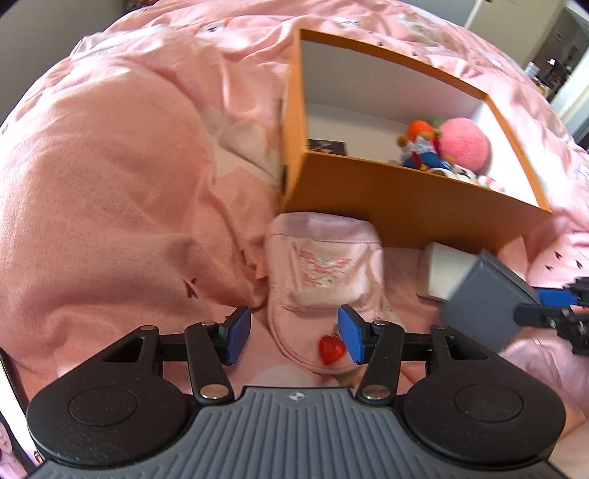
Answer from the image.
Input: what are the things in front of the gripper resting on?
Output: they're on a rumpled pink bedcover.
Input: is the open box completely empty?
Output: no, there are a few things inside it.
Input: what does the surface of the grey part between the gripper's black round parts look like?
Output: it has ridges running along it.
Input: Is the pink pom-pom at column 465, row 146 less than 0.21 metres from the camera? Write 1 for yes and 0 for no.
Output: 0
